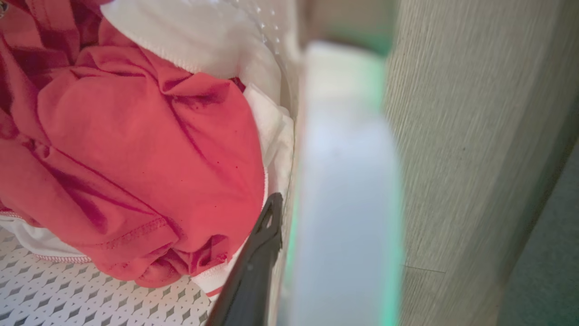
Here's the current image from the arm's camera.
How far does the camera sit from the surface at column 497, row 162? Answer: Approximately 16.4 centimetres.
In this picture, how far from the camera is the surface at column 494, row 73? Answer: That's 15.0 centimetres.
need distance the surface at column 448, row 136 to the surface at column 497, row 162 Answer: Somewhere around 4.2 centimetres.
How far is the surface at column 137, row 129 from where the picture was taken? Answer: 13.5 centimetres from the camera.
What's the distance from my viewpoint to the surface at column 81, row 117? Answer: 13.4 centimetres or so.
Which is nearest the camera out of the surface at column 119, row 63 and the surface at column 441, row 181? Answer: The surface at column 119, row 63 is nearer the lens.
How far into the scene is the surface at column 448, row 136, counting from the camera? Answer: Depth: 16.5 centimetres.
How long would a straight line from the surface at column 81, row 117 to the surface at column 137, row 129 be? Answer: Straight line: 3.6 centimetres.
